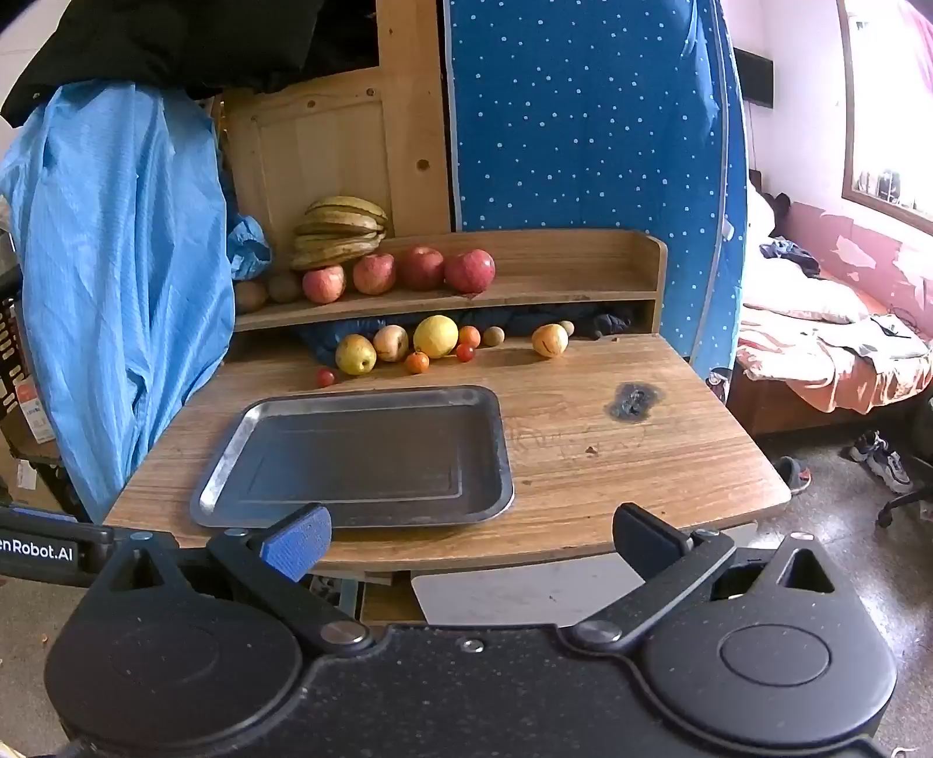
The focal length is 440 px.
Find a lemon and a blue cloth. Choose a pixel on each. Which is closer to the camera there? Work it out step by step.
Lemon: at (435, 335), depth: about 55.7 cm
Blue cloth: at (127, 253), depth: about 37.8 cm
Compare the depths: 37.8 < 55.7
Closer: blue cloth
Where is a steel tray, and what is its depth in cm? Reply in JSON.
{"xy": [383, 456], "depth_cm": 41.8}
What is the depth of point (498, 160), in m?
0.578
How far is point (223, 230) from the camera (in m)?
0.550
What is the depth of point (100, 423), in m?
0.361
